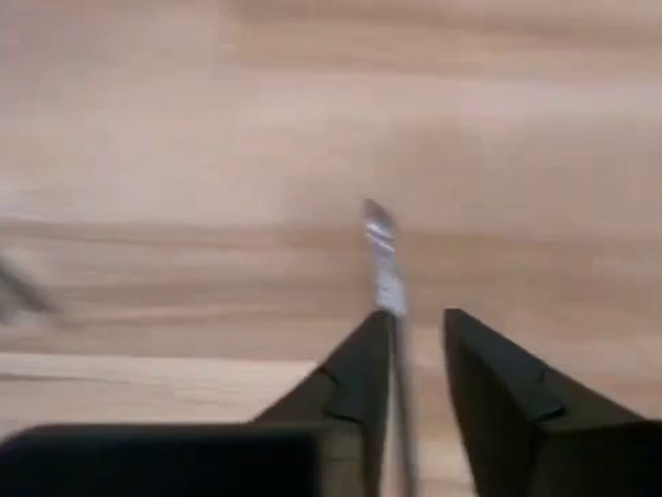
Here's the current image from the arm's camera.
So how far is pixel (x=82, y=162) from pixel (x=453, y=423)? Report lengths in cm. 16.7
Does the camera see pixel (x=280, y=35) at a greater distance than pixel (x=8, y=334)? nope
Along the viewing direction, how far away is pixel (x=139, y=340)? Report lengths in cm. 18.3
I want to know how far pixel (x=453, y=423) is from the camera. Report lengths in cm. 16.9
